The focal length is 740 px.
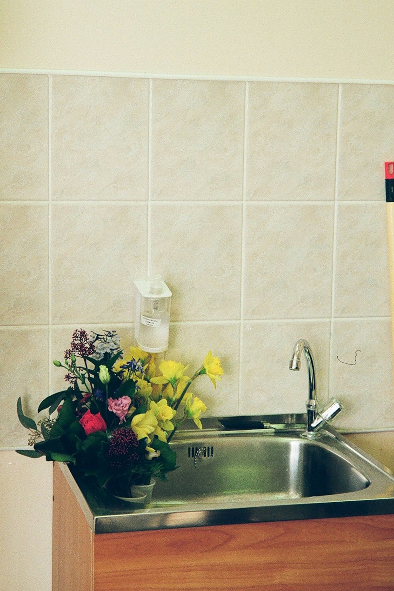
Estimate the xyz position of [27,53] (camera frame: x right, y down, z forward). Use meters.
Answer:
(-0.36, -0.51, 1.55)

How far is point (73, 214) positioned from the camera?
1.60 m

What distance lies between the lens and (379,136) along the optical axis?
5.64 ft

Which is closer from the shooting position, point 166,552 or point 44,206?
point 166,552

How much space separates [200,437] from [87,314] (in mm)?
382

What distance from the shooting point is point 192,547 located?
127cm

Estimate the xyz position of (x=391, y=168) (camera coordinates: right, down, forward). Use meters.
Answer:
(0.45, -0.30, 1.71)

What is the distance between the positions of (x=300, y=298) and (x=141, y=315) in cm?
39

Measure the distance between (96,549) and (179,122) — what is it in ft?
2.98

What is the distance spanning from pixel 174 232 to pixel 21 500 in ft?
2.27

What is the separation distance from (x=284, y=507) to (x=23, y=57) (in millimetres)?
1048

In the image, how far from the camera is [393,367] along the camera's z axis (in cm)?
178

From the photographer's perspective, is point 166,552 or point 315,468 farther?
point 315,468

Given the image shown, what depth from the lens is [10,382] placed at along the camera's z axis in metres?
1.61

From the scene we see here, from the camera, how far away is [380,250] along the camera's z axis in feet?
5.75

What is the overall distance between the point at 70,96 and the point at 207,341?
0.62m

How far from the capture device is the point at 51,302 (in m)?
1.62

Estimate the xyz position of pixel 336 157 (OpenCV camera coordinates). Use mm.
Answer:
(323, -320, 1707)

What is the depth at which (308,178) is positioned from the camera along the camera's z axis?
5.58 feet

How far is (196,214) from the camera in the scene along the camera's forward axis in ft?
5.45
